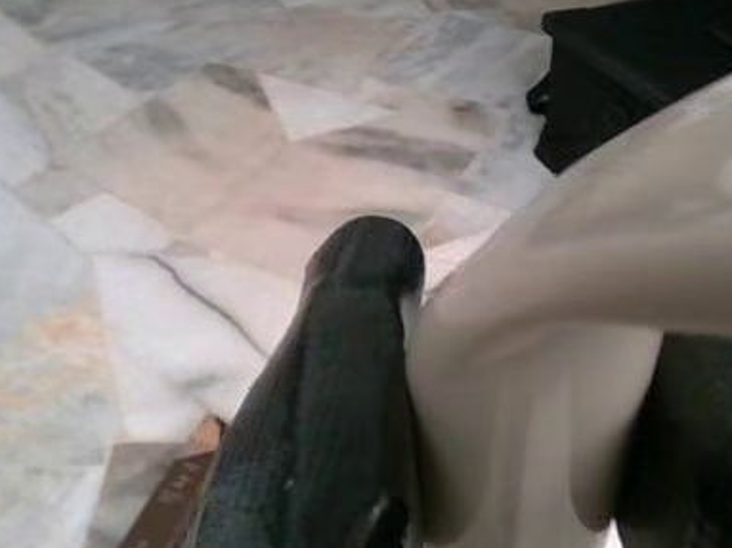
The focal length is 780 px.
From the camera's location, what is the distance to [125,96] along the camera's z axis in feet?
4.62

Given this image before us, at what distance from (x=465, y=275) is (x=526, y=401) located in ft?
0.04

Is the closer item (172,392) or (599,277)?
(599,277)

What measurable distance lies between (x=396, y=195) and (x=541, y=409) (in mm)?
1142

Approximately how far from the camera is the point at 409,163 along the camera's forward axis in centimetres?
125.3

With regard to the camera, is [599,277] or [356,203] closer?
[599,277]

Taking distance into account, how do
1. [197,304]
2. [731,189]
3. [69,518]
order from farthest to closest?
[197,304] → [69,518] → [731,189]

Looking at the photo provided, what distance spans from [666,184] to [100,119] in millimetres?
1409

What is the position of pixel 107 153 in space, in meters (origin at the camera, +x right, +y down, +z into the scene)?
(-0.423, -0.199, 1.283)

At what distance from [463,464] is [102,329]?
100.2cm

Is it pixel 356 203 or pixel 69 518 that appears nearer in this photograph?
pixel 69 518

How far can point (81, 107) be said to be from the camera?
1385 mm

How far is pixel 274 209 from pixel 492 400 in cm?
112.7

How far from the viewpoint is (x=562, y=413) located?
0.06m

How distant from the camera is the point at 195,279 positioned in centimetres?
106.8

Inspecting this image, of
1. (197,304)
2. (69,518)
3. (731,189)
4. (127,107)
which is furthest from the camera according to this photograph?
(127,107)

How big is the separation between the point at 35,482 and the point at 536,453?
896 mm

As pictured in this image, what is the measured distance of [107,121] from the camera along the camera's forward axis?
53.29 inches

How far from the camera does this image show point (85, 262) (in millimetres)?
1096

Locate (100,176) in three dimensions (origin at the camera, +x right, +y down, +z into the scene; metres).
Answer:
(-0.419, -0.155, 1.237)

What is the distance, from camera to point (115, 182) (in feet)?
4.03

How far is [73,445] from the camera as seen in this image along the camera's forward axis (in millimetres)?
883

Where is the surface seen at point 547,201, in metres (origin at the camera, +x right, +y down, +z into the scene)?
(0.015, -0.006, 0.063)
